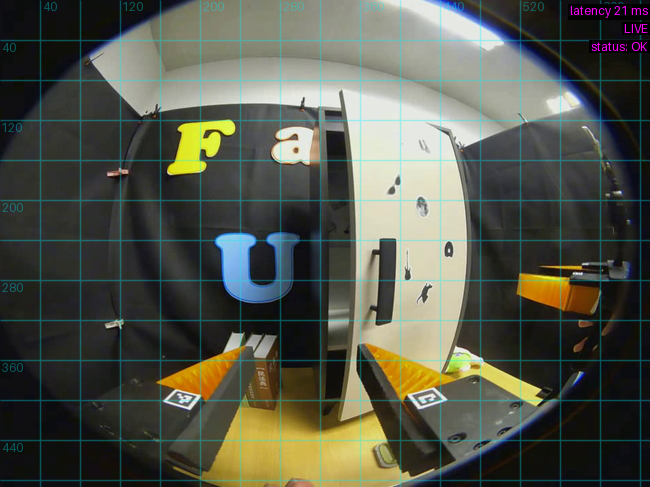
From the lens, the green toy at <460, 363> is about 59.1 centimeters away.
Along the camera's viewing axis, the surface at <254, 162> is 79.8 centimeters out.
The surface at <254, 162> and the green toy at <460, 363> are 123.0 centimeters apart.
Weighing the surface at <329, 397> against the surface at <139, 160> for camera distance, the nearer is the surface at <329, 397>.
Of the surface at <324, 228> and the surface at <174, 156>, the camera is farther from the surface at <174, 156>.
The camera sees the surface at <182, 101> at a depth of 68.4 centimeters.
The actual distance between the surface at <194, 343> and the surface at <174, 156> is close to 90.7 centimeters.
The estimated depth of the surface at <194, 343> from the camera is 69.9 centimeters.
